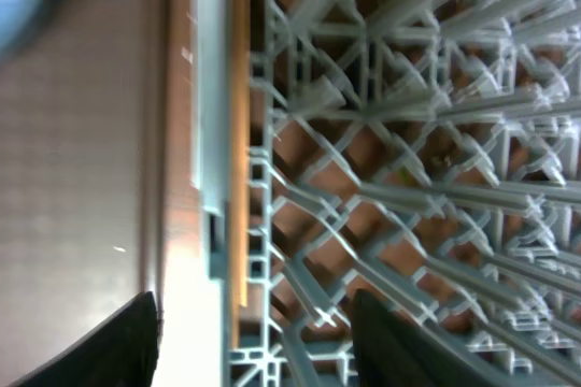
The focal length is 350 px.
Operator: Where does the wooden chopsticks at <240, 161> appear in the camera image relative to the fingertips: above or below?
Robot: above
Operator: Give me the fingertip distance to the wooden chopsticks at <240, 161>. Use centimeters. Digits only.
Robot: 13.7
